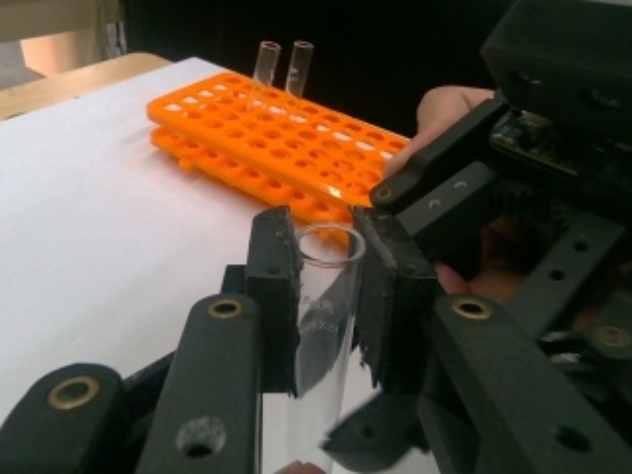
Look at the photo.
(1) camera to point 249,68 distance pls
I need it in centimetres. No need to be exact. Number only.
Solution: 131
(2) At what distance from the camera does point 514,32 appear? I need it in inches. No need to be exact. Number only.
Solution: 4
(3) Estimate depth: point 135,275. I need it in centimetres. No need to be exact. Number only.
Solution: 28
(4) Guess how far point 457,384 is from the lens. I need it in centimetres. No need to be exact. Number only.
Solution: 7
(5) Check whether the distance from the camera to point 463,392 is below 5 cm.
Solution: no
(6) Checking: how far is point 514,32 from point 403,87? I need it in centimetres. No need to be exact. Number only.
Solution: 103
